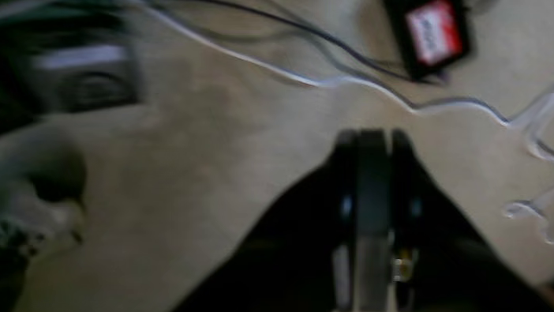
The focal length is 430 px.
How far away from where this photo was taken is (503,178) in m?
0.820

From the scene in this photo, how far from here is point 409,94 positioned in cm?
67.8

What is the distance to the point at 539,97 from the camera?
706 mm

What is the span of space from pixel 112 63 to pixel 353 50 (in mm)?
308

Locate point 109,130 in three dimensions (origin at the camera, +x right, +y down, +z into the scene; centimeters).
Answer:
(-22.2, -3.3, 65.5)

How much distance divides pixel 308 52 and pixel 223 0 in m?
0.128

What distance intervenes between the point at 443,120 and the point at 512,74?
14.0 cm

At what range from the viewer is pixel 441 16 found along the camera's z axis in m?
0.542

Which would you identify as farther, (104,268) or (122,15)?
(104,268)

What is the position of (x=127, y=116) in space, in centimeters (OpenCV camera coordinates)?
(-19.6, -5.2, 64.6)

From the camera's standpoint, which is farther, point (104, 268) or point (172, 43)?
point (104, 268)

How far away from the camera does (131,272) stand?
0.836 m

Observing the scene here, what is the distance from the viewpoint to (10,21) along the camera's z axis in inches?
21.78

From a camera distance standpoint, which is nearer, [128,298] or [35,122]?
[35,122]

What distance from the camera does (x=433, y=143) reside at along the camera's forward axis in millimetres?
737

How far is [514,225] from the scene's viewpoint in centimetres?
91.9

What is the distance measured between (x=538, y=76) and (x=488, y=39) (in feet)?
0.450

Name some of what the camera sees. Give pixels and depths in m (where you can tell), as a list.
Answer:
- red-and-white label (435, 32): 0.553 m
- loose white cable (534, 121)
